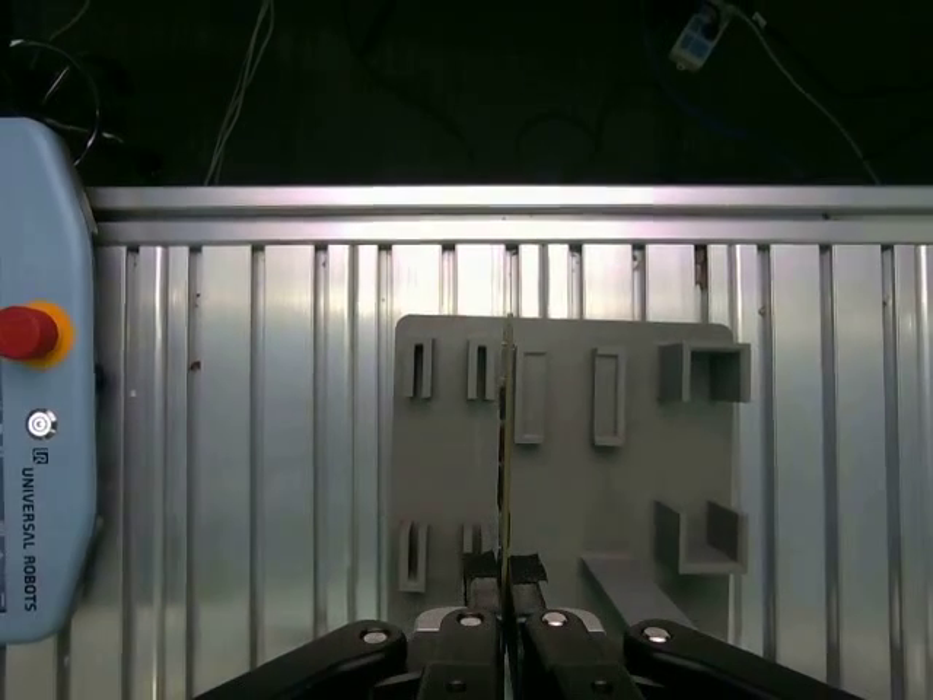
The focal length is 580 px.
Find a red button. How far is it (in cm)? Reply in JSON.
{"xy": [26, 328], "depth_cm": 29.8}
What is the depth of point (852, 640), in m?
0.352
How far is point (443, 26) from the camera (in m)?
1.213
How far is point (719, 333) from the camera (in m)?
0.353
